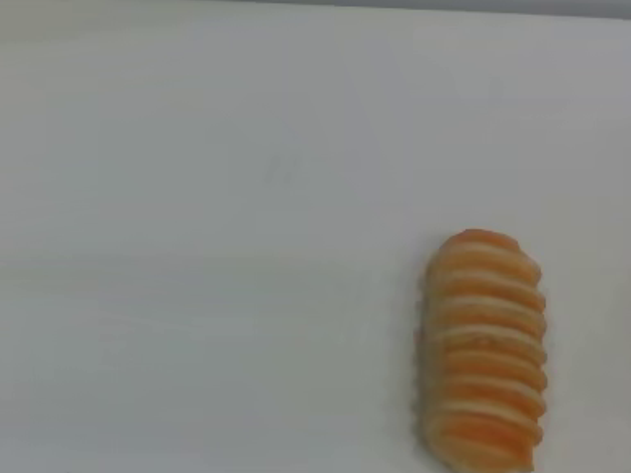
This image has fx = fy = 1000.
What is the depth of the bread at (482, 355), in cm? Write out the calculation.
Physical size: about 6.2 cm
Edge pixels: (422, 355), (544, 355)
Size in the image = 544 - 422 = 122 px
Depth = focal length * physical size / size in the image = 1000 * 6.2 / 122 = 50.8 cm
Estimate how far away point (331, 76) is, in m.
0.660
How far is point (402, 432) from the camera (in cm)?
53.2
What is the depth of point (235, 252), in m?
0.588
